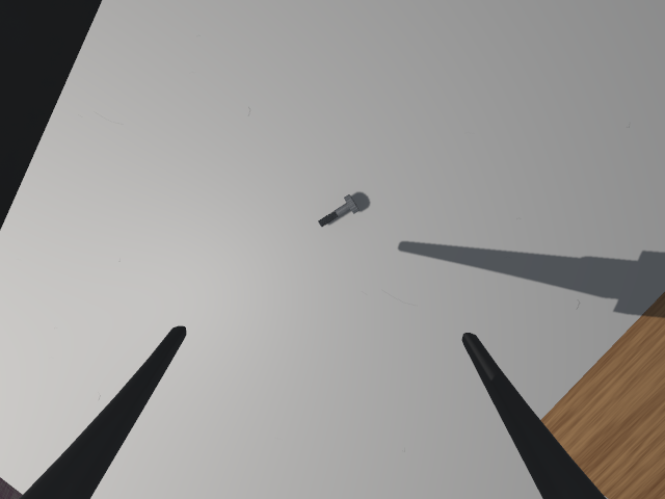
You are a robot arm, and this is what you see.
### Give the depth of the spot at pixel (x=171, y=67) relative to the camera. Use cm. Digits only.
23.7

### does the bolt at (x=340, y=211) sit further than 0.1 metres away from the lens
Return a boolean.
True

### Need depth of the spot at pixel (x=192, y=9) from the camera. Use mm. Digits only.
232

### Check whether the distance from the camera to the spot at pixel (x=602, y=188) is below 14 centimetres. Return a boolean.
False

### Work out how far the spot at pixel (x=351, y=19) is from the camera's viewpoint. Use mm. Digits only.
217

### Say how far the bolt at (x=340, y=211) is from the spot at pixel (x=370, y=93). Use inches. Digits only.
3.0

